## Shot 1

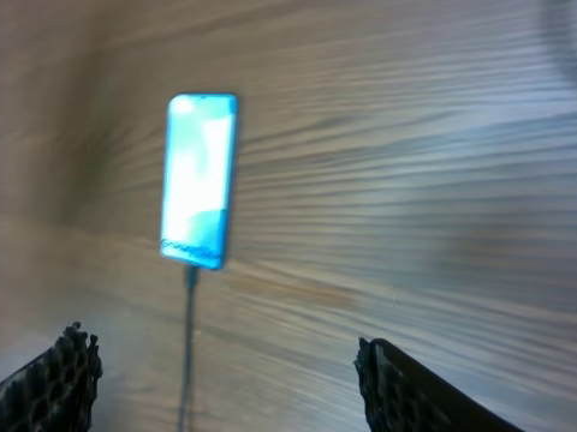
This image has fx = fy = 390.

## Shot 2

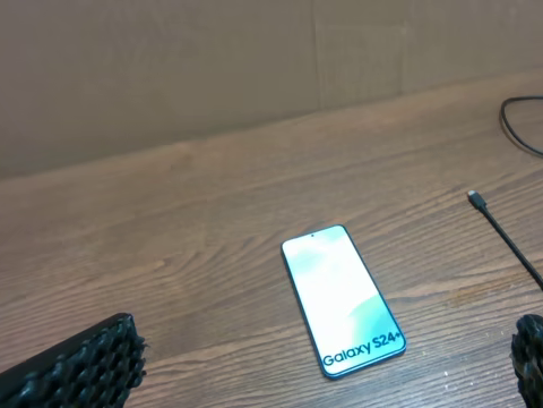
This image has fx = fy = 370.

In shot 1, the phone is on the left.
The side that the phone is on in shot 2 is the right.
